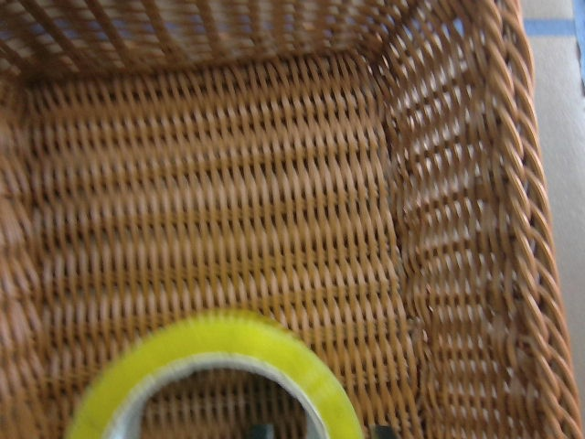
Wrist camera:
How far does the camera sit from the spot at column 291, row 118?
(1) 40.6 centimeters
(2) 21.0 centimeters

(2)

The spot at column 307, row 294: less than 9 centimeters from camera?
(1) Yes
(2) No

(2)

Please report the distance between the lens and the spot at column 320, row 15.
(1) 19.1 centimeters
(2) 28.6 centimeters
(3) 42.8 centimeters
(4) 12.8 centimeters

(1)

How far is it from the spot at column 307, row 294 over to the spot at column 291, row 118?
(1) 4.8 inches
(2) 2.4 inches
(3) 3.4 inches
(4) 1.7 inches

(3)

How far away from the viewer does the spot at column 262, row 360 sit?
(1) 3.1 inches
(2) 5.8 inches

(2)

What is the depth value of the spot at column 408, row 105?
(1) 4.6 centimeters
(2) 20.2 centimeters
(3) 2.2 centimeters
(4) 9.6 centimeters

(2)

